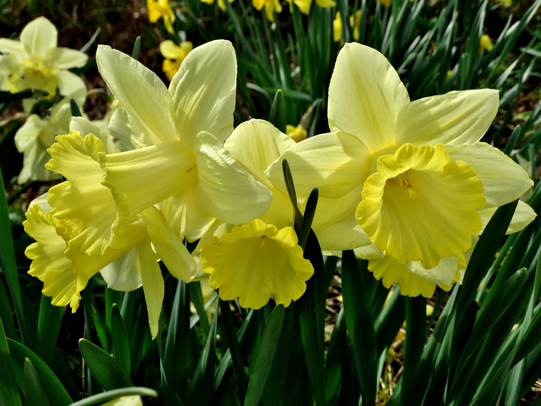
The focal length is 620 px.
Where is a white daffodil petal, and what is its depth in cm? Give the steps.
Location: (365, 96)
Opposite edges: (355, 42), (375, 150)
Apparent size = sqrt((375 - 355)^2 + (150 - 42)^2) = 110 px
Physical size: about 4.1 cm
Distance = focal length * physical size / apparent size = 620 * 4.1 / 110 = 23.1 cm
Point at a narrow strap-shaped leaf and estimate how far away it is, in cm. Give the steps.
Location: (483, 257)
Opposite edges: (455, 322), (507, 203)
Apparent size = sqrt((507 - 455)^2 + (322 - 203)^2) = 130 px
Physical size: about 5.0 cm
Distance = focal length * physical size / apparent size = 620 * 5.0 / 130 = 23.8 cm
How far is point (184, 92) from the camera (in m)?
0.24
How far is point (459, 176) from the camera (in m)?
0.22
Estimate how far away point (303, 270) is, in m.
0.22
